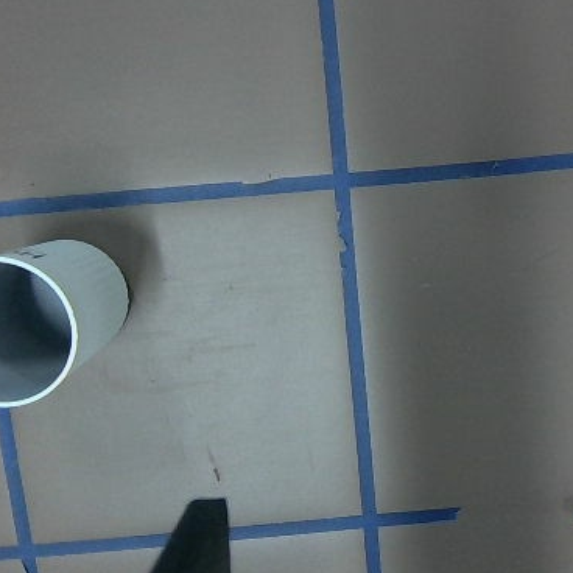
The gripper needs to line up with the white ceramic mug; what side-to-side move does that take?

25.3 cm to the left.

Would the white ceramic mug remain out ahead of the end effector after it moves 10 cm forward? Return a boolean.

True

